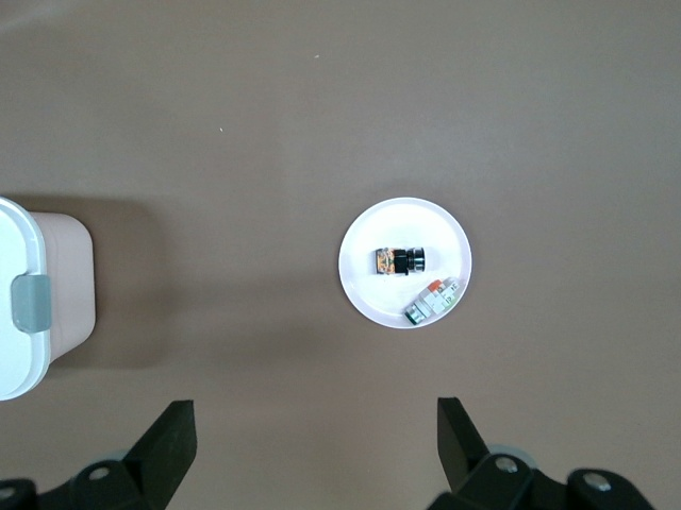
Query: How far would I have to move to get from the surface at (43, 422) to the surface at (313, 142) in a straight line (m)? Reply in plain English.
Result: Straight-line distance, the surface at (43, 422) to the surface at (313, 142): 0.602 m.
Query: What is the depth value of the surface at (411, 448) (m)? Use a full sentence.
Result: The z-distance from the camera to the surface at (411, 448) is 0.622 m.
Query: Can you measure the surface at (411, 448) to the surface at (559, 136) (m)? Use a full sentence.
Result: The surface at (411, 448) and the surface at (559, 136) sit about 0.502 m from each other.
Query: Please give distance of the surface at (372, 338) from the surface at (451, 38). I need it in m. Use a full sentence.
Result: The 3D distance between the surface at (372, 338) and the surface at (451, 38) comes to 0.433 m.
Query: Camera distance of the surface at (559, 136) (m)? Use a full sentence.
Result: The estimated depth of the surface at (559, 136) from the camera is 0.566 m.
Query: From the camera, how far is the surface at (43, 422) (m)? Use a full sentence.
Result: The depth of the surface at (43, 422) is 0.637 m.
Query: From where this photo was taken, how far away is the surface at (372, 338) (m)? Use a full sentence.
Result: The depth at the surface at (372, 338) is 0.606 m.
